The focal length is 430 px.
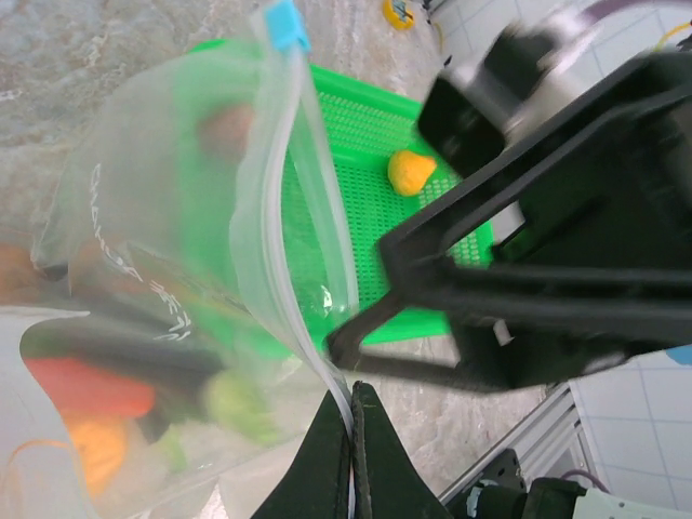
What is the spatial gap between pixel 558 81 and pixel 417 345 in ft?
1.406

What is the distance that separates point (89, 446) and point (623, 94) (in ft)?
1.185

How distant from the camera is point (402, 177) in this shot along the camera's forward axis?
1.762ft

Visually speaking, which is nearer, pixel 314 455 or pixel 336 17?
pixel 314 455

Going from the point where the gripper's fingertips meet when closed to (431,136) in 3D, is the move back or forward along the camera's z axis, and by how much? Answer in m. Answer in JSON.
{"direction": "forward", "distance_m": 0.095}

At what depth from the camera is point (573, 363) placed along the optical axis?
14.3 cm

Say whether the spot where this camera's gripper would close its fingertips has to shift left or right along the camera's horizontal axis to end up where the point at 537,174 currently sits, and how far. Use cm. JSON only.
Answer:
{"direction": "right", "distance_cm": 3.9}

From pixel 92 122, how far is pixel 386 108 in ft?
0.928

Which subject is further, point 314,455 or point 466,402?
point 466,402

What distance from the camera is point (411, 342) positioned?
53.7 cm

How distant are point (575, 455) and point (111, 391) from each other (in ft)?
2.415

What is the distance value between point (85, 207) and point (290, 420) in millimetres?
248

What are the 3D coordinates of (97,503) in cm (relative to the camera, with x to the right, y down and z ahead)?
(-18.0, 17.6, 30.5)

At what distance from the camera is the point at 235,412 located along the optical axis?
1.197 feet

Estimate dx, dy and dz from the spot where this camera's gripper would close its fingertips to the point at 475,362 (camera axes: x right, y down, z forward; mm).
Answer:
(51, 8, 75)

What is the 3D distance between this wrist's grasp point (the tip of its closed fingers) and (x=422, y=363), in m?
0.081

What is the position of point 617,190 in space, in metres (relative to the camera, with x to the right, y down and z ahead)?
(0.067, -0.017, 0.103)

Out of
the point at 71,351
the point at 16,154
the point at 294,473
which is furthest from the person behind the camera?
the point at 16,154

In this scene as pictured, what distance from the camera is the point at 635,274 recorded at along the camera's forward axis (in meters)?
0.079

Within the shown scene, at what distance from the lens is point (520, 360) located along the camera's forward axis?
0.166 meters

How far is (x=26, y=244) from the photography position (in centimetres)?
31.7

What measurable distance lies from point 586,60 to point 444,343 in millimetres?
473

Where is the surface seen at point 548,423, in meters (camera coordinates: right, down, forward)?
(0.333, 0.264, 0.687)

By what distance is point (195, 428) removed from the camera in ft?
1.136

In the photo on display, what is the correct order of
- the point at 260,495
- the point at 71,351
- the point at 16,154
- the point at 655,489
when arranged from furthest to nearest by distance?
1. the point at 655,489
2. the point at 260,495
3. the point at 16,154
4. the point at 71,351

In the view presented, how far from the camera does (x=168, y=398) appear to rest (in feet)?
1.097

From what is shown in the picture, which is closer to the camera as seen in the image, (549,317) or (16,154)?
(549,317)
